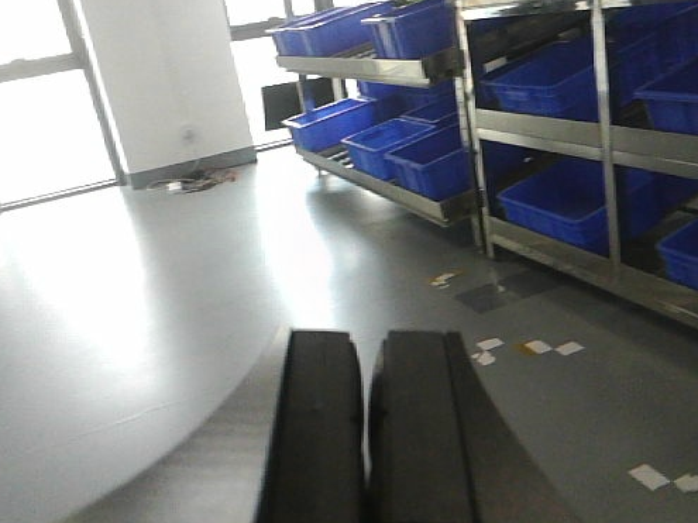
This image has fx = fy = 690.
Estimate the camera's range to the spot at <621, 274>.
6.4 feet
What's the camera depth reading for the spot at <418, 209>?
9.2 feet
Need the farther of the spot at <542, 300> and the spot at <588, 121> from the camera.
The spot at <542, 300>
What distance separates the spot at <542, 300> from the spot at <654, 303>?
1.3 feet
